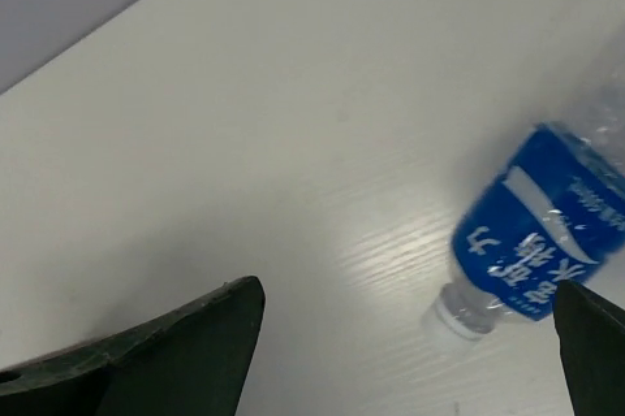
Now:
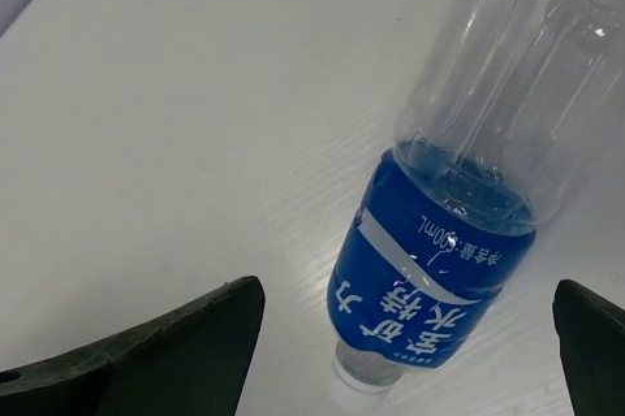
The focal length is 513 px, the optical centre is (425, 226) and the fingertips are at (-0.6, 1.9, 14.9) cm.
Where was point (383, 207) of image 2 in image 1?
[536, 165]
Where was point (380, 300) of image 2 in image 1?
[516, 246]
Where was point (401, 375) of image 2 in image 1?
[494, 328]
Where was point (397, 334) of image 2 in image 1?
[522, 279]
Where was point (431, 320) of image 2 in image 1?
[555, 271]
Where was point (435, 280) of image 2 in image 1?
[572, 233]
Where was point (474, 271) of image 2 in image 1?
[605, 233]
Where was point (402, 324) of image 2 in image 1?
[531, 270]
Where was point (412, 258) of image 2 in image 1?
[555, 212]
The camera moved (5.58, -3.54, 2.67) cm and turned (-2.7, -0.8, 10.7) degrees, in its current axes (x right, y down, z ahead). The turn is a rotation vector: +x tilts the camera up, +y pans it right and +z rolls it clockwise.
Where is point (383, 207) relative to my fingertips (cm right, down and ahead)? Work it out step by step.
In image 1: (536, 165)
Lens distortion: small
Corrected for the turn = (536, 165) rotated by (2.7, 0.8, -10.7) degrees = (529, 120)
Shift in x = 529 − 383 = 146 px
Pixels from centre = 529 − 425 = 104 px
Depth = (focal length × move right − pixels from centre × move ahead) / shift = (513 × 5.58 − 104 × 2.67) / 146 = (2862.54 − 277.68) / 146 = 2584.86 / 146 = 17.7 cm
Right of the camera = (x − centre x) × depth / focal length = (383 − 425) × 17.7 / 513 = -1.4 cm
Down from the camera = (y − centre y) × depth / focal length = (207 − 226) × 17.7 / 513 = -0.7 cm
From the fingertips = (right, down, depth) − fingertips = (-1.4, -0.7, 17.7) − (-0.6, 1.9, 14.9) = (-0.8, -2.6, 2.8) cm
Between the fingers? no
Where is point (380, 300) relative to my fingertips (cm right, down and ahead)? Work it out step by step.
In image 1: (516, 246)
Lens distortion: small
Corrected for the turn = (516, 246) rotated by (2.7, 0.8, -10.7) degrees = (523, 204)
Shift in x = 523 − 380 = 143 px
Pixels from centre = 523 − 425 = 98 px
Depth = (focal length × move right − pixels from centre × move ahead) / shift = (513 × 5.58 − 98 × 2.67) / 143 = (2862.54 − 261.66) / 143 = 2600.88 / 143 = 18.2 cm
Right of the camera = (x − centre x) × depth / focal length = (380 − 425) × 18.2 / 513 = -1.6 cm
Down from the camera = (y − centre y) × depth / focal length = (300 − 226) × 18.2 / 513 = 2.6 cm
From the fingertips = (right, down, depth) − fingertips = (-1.6, 2.6, 18.2) − (-0.6, 1.9, 14.9) = (-1.0, 0.7, 3.3) cm
Between the fingers? no
